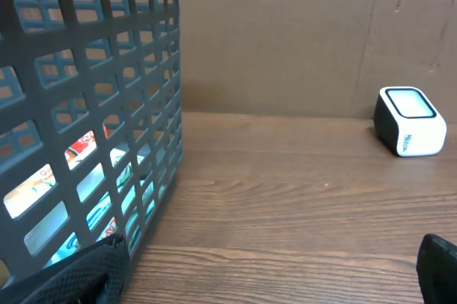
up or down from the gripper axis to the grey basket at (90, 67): up
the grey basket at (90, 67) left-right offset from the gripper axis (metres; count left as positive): 0.099
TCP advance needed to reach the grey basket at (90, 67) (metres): 0.086
